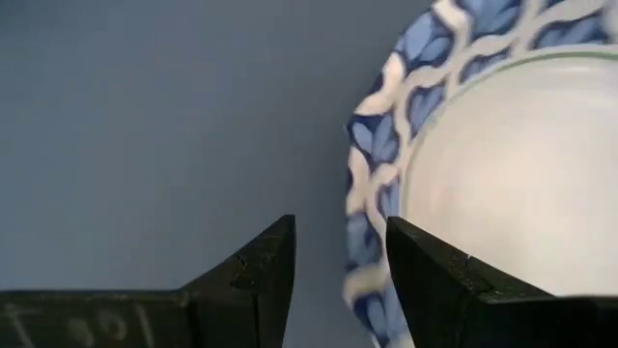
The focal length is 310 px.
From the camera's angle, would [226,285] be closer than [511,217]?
Yes

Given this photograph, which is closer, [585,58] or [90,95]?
[585,58]

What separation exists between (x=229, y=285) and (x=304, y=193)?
0.091 meters

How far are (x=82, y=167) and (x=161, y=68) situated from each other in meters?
0.067

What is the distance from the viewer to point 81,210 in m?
0.162

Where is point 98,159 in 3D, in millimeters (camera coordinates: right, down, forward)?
(-110, -8, 163)

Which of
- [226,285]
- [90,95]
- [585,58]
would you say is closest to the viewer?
[226,285]

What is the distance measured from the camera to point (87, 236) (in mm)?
161

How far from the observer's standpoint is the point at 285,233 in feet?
0.293

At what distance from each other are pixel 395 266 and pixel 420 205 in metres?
0.046

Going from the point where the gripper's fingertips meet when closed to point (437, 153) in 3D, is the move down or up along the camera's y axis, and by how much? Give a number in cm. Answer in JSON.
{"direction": "up", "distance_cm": 2.8}

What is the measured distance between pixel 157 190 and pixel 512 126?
0.168m

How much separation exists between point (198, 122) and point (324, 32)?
3.12 inches

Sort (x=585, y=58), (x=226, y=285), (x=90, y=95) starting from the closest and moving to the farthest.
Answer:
(x=226, y=285) → (x=585, y=58) → (x=90, y=95)

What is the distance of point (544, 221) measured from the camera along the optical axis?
5.19 inches

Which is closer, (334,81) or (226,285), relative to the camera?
(226,285)

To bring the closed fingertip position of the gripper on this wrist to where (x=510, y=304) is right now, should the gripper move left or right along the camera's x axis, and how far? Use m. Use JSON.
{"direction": "right", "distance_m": 0.020}

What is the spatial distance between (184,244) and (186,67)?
0.092 m

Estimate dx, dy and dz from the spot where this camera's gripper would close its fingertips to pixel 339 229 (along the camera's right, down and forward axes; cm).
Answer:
(0.4, 0.7, 4.0)

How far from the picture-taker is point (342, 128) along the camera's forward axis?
15.3 centimetres

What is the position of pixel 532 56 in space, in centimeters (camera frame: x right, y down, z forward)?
(9.1, -4.8, 12.6)

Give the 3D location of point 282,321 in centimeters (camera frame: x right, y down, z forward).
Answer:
(-0.7, 3.9, 8.3)

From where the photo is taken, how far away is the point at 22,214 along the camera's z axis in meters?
0.166

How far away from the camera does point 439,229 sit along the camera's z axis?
0.132 meters

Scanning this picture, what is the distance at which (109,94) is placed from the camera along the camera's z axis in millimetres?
168

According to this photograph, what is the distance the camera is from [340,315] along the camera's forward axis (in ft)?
0.478

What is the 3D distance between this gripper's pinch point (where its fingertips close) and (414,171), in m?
0.044
